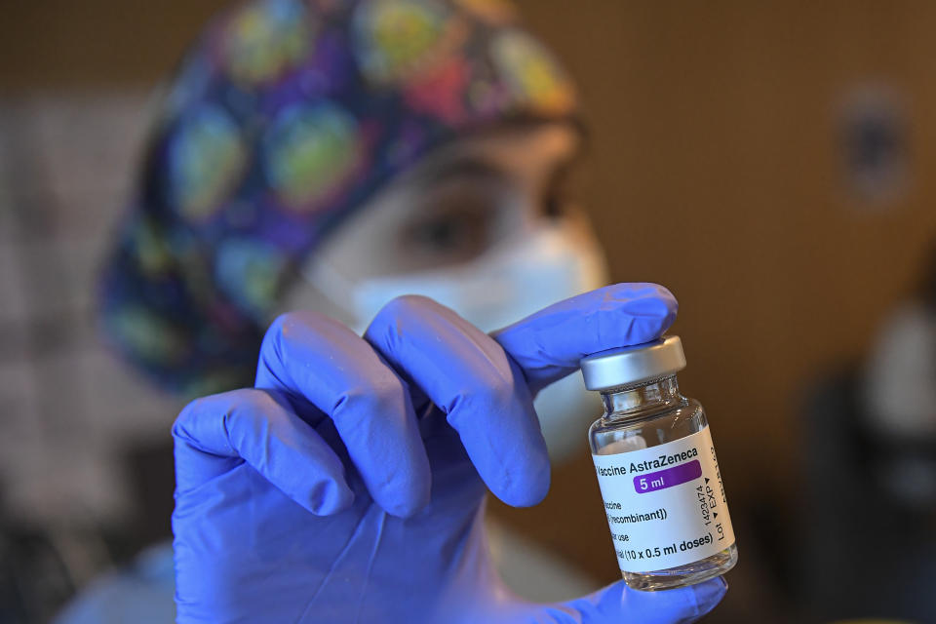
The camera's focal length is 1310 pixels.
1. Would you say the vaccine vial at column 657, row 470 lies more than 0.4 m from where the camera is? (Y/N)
N
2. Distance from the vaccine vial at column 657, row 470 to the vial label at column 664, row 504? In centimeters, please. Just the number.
0.7
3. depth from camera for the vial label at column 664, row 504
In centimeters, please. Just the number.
26.4
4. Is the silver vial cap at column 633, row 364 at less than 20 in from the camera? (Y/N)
Y
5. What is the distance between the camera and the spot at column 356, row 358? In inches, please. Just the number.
11.1
